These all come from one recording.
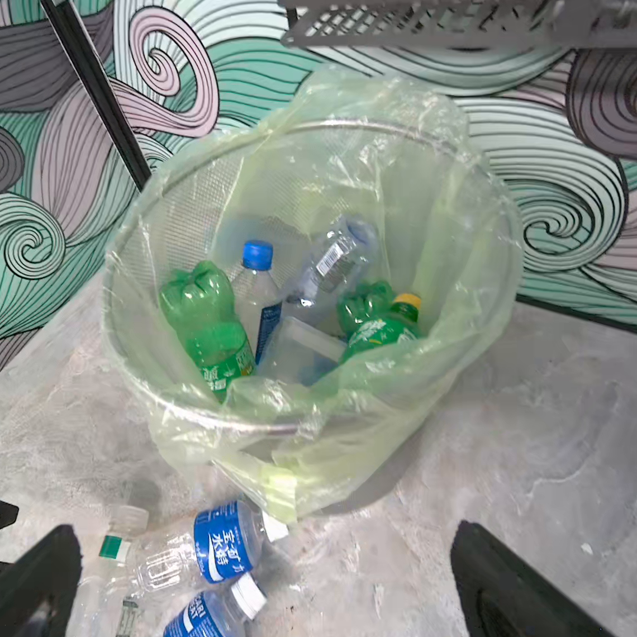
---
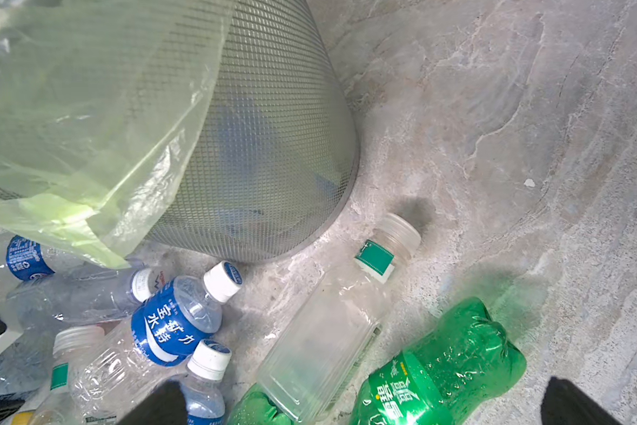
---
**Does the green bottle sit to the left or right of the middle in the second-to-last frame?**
left

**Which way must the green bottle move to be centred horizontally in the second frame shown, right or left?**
left

